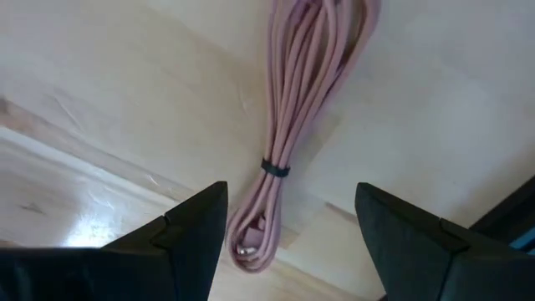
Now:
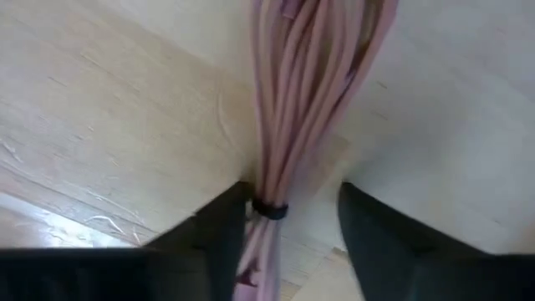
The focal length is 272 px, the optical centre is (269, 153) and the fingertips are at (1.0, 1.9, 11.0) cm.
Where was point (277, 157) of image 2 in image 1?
[282, 130]
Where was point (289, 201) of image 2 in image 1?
[291, 164]
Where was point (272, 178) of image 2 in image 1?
[278, 146]
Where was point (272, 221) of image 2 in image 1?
[276, 179]
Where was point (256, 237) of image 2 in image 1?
[263, 192]
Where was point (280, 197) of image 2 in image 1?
[284, 161]
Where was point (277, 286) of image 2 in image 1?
[279, 231]
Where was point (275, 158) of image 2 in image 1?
[280, 130]
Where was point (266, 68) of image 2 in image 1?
[276, 61]
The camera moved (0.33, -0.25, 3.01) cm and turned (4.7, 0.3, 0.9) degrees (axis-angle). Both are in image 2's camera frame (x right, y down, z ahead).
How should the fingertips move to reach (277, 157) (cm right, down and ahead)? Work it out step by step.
In image 1: (282, 130)
Lens distortion: small
With the camera's turn undone = (282, 130) rotated by (-4.7, -0.3, -0.9) degrees = (280, 152)
Disparity in y = 152 - 157 = -5 px, too small to triangulate
Estimated depth: about 10.0 cm
Right of the camera = (x - centre x) * depth / focal length = (277 - 269) * 10.0 / 272 = 0.3 cm
Down from the camera = (y - centre y) * depth / focal length = (157 - 153) * 10.0 / 272 = 0.1 cm
Offset = (right, down, depth) - fingertips = (0.3, 0.1, 10.0) - (1.0, 1.9, 11.0) = (-0.7, -1.8, -1.0) cm
Would closing now pinch that exact spot? no
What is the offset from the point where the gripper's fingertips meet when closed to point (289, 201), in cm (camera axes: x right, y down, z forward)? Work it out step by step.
In image 1: (291, 164)
Lens distortion: small
With the camera's turn undone = (291, 164) rotated by (-4.7, -0.3, -0.9) degrees = (290, 186)
Disparity in y = 186 - 201 = -15 px
Pixels from centre = 186 - 153 = 33 px
Depth = (focal length * move down - pixels from centre * move ahead) / disparity = (272 * (-0.25) - 33 * 3.01) / (-15) = (-68 - 99.33) / (-15) = -167.33 / (-15) = 11.2 cm
Right of the camera = (x - centre x) * depth / focal length = (289 - 269) * 11.2 / 272 = 0.8 cm
Down from the camera = (y - centre y) * depth / focal length = (201 - 153) * 11.2 / 272 = 2.0 cm
Offset = (right, down, depth) - fingertips = (0.8, 2.0, 11.2) - (1.0, 1.9, 11.0) = (-0.2, 0.1, 0.2) cm
Would closing now pinch that exact spot? yes
